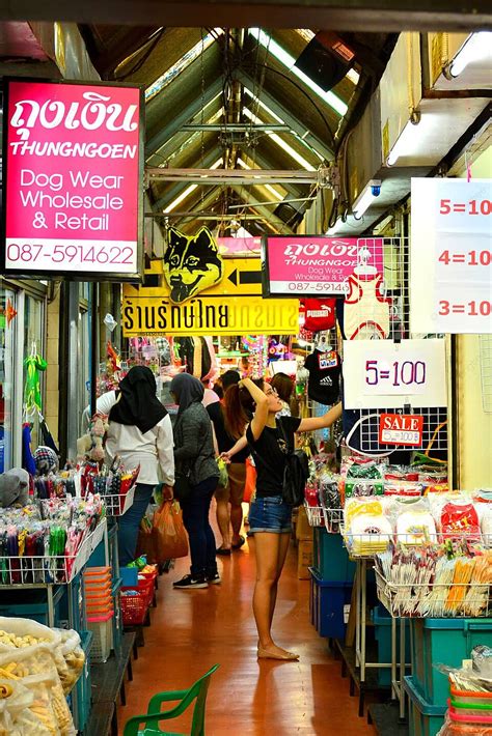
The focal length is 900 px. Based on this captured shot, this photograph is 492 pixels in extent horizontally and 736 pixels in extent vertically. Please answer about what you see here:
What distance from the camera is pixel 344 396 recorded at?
550 cm

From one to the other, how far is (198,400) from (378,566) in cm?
476

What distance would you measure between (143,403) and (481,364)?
257cm

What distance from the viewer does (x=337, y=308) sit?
6281 mm

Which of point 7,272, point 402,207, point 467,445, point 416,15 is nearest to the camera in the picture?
point 416,15

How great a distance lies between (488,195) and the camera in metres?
3.81

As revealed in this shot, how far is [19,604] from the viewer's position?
375 cm

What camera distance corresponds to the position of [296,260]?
695cm

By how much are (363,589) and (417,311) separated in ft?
5.81

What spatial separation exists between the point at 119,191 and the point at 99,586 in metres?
2.20

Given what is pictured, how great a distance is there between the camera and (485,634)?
11.2ft

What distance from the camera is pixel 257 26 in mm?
1565

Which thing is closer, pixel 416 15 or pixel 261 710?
pixel 416 15

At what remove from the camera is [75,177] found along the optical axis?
4.46 m

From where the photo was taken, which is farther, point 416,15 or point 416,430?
point 416,430

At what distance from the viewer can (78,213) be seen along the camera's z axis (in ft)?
14.6

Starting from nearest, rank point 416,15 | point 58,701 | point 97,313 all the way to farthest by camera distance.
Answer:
point 416,15, point 58,701, point 97,313

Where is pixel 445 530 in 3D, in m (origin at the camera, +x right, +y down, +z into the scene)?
(0.90, 0.73, 4.08)

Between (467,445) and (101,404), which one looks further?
(101,404)

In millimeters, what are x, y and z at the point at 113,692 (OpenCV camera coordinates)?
(-679, 1670, 4641)

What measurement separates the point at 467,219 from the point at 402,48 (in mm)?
1355

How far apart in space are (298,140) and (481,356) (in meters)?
6.33

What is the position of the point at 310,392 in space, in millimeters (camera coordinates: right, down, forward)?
(502, 189, 6996)
